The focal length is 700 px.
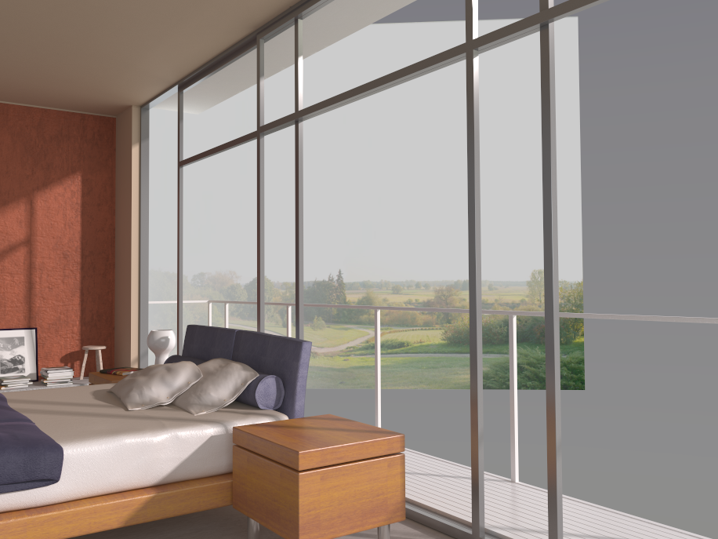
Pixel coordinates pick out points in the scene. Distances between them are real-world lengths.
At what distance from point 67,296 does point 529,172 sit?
19.0 metres

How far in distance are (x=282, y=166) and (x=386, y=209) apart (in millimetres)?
3960

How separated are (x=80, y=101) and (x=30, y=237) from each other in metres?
1.51

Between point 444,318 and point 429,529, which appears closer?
point 429,529

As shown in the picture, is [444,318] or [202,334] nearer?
[202,334]

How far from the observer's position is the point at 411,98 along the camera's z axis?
2407 centimetres

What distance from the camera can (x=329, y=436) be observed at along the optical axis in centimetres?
314

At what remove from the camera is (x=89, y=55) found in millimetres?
5707

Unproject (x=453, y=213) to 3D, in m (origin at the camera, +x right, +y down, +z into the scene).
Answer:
(3.25, -1.91, 23.89)

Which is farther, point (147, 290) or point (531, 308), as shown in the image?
point (531, 308)

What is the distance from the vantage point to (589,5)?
2816 millimetres

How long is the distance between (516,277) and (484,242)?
1.59 meters

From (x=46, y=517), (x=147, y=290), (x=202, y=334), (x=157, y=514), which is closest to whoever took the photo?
(x=46, y=517)

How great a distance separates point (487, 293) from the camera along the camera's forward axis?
23.8 metres

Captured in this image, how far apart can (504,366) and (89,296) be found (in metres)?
18.2

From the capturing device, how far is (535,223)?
23.7 metres

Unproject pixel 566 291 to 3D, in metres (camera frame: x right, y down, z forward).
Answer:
(7.01, 0.74, 23.58)

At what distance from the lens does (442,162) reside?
24.0 meters

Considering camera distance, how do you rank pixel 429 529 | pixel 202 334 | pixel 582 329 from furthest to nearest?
pixel 582 329 → pixel 202 334 → pixel 429 529

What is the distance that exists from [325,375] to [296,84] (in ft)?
65.4

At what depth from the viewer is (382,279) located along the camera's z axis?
24.0 meters

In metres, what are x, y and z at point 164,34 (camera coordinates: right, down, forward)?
(-1.47, -1.79, 5.24)

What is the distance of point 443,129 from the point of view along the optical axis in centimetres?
2397
